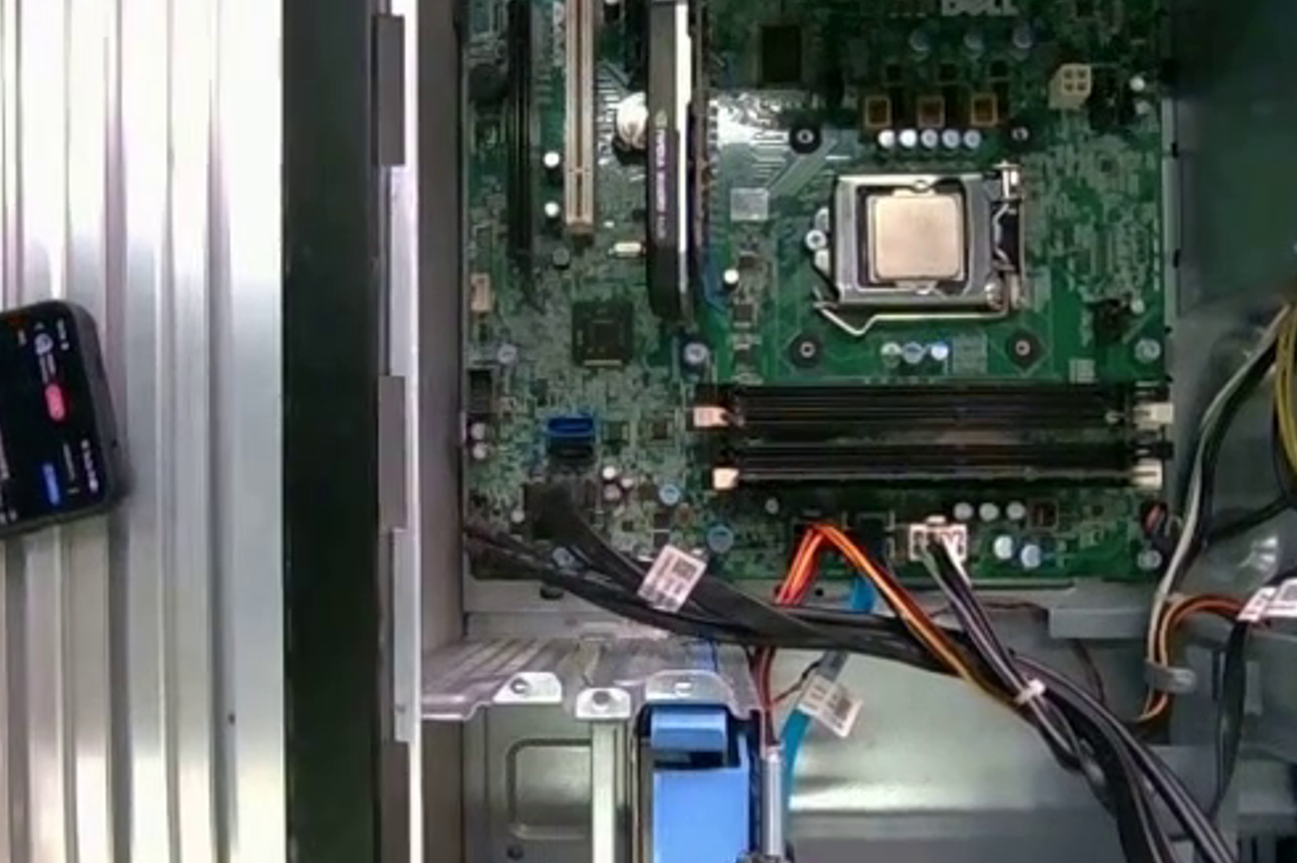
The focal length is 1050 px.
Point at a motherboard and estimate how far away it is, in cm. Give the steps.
Position in the image: (816, 146)
Opposite edges: (467, 225), (1160, 225)
Apparent span = 1160 - 467 = 693 px
True span: about 24.1 cm
Distance from the camera = focal length * true span / apparent span = 1050 * 24.1 / 693 = 36.5 cm
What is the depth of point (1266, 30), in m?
0.311
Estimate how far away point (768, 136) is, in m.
0.364
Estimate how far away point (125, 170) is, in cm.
38.8
